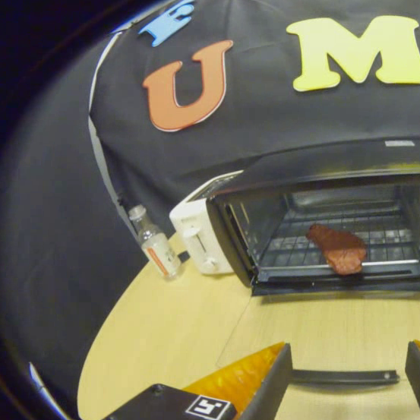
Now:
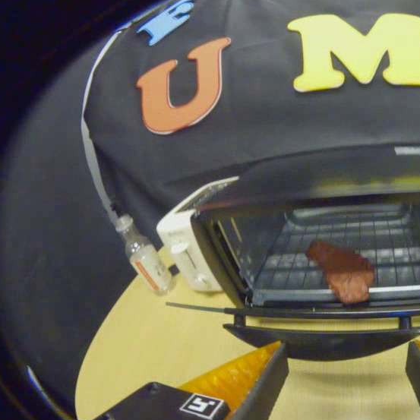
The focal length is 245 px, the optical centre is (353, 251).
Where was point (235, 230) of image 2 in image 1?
[244, 213]
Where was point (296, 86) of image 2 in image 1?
[296, 87]
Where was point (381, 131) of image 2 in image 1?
[375, 127]
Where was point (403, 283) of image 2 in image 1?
[393, 259]
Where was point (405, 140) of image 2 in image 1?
[398, 135]
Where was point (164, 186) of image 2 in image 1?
[172, 181]
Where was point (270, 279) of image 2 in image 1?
[274, 260]
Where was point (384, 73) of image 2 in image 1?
[377, 73]
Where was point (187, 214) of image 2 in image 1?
[198, 201]
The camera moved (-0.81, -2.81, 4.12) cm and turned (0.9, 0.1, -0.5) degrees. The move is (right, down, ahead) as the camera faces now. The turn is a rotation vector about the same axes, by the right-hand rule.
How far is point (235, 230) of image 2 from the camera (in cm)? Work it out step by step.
Match in image 1: (244, 213)
Lens distortion: too large to triangulate
Depth ~ 27.5 cm
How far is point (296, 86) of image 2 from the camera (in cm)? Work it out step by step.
Match in image 1: (296, 87)
Lens distortion: too large to triangulate
Depth ~ 41.3 cm
